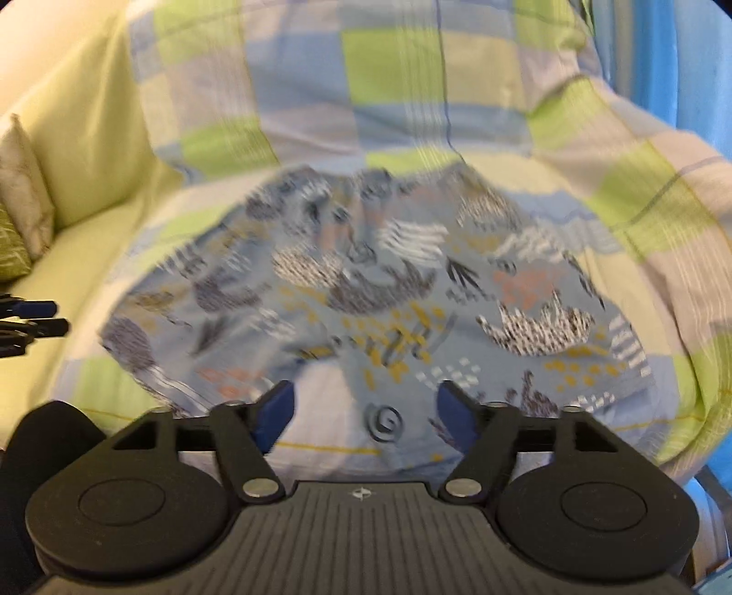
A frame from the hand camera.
In this picture, how far from the camera is the spot at (512, 415)? [m] Tell me briefly.

I'd estimate 0.087 m.

In this picture, how far from the camera is the spot at (230, 273)? [m] Tell me briefly.

I'd estimate 0.351 m.

In this picture, how far from the camera is the spot at (150, 209)? [m] Tell me briefly.

I'd estimate 0.608 m.

